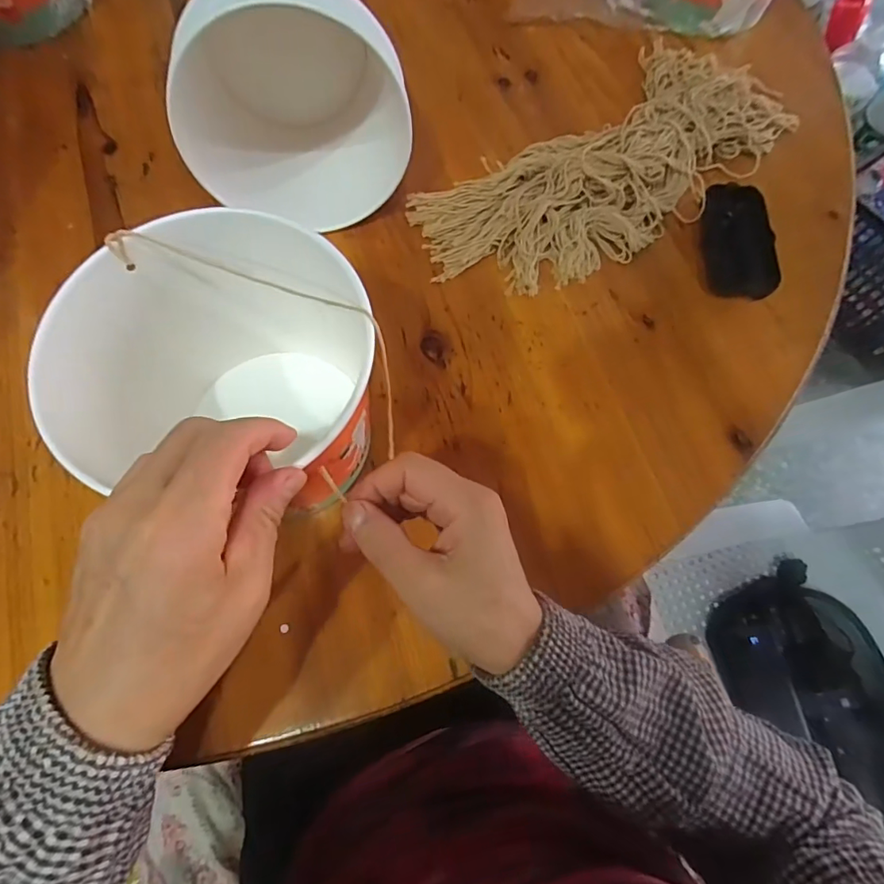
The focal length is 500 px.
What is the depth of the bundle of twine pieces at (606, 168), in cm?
45.4
